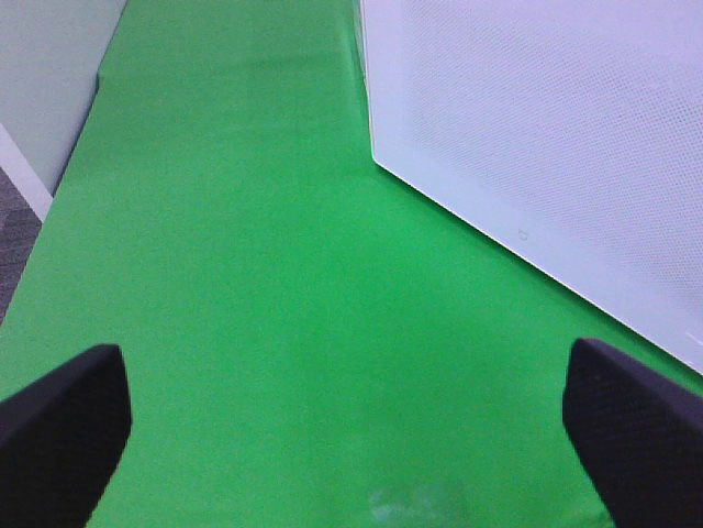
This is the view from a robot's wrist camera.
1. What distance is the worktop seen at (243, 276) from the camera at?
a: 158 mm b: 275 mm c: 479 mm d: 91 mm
c: 479 mm
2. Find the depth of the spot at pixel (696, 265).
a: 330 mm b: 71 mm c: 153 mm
a: 330 mm
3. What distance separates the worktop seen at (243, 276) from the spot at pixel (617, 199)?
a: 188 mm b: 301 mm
b: 301 mm
